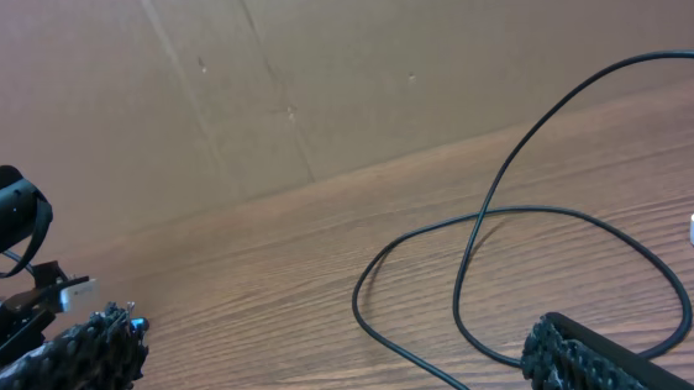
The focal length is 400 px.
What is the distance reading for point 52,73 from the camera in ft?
2.023

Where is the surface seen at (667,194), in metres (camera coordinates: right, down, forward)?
(0.288, -0.001, 0.359)

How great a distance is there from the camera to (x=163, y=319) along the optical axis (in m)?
0.463

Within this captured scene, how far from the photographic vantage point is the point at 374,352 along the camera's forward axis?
0.322m

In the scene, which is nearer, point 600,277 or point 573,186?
point 600,277

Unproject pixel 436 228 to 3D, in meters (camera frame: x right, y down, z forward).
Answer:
(0.097, 0.036, 0.434)

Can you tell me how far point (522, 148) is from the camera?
20.39 inches

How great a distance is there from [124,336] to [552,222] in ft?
1.246

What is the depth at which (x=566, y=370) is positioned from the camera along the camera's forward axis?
0.085m

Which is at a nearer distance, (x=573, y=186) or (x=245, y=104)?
(x=573, y=186)

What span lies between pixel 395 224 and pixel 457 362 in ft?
0.659

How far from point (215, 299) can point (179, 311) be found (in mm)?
45

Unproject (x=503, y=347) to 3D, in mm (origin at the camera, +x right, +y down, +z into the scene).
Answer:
(111, 108, 286)

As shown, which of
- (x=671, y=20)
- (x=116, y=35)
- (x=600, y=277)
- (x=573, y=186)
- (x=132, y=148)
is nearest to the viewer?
(x=600, y=277)

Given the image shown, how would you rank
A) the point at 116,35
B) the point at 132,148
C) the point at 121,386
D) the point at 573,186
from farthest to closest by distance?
the point at 132,148 > the point at 116,35 > the point at 573,186 > the point at 121,386

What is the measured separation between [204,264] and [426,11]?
1.478 ft

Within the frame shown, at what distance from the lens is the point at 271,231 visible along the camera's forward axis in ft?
1.839

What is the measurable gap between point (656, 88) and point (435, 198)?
346 mm

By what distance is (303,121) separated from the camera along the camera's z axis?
2.006 ft

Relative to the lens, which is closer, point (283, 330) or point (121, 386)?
point (121, 386)

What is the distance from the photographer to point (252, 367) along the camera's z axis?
351mm

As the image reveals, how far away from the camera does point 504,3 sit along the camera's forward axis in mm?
509

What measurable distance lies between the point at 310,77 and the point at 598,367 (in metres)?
0.554
